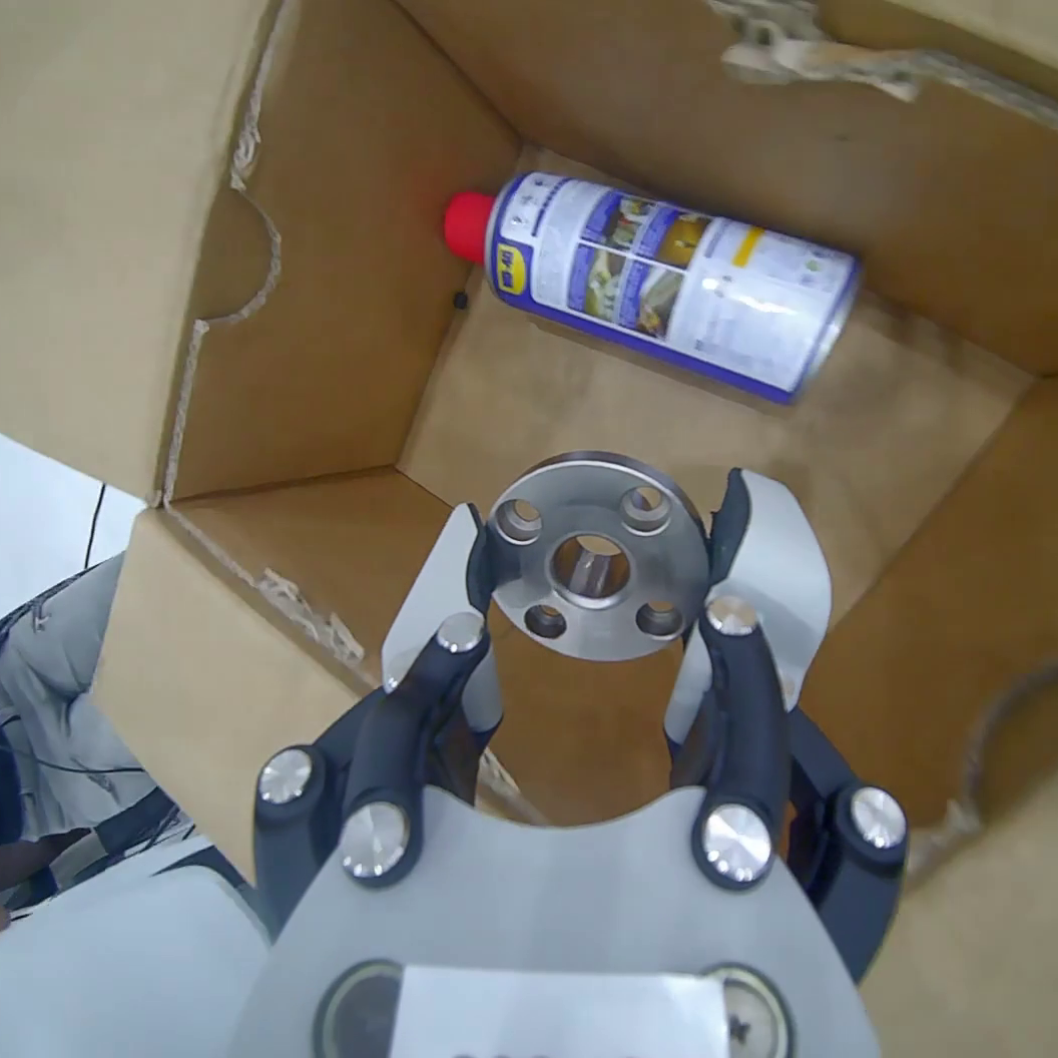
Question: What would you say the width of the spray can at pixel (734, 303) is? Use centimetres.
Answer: 6.1

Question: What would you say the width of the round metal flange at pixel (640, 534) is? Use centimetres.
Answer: 4.9

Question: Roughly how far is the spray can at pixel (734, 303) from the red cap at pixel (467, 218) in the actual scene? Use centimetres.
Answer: 14.5

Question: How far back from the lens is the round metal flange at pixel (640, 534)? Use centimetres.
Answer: 10.9

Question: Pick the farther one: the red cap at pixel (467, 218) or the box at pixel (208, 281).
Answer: red cap

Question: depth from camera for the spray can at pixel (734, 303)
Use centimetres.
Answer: 18.8

